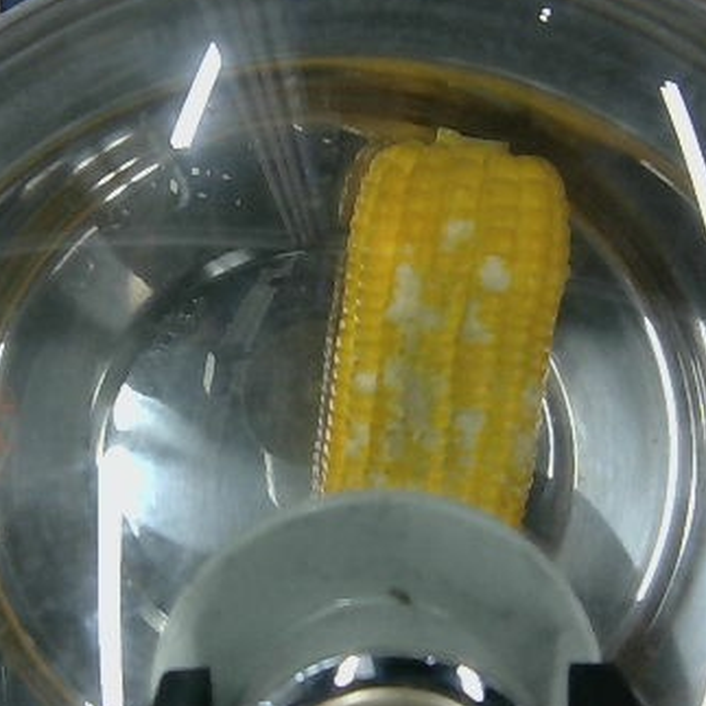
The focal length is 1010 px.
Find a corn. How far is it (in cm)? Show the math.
Pixel: (455, 269)
Edge pixels: (340, 304), (549, 341)
Size in pixels = sqrt((549 - 340)**2 + (341 - 304)**2) = 212 px
True size ~ 4.8 cm
Depth = focal length * true size / size in pixels = 1010 * 4.8 / 212 = 22.9 cm
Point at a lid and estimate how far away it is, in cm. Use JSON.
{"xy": [18, 374], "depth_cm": 24.8}
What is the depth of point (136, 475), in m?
0.278
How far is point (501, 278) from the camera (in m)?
0.219
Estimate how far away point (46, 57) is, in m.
0.184
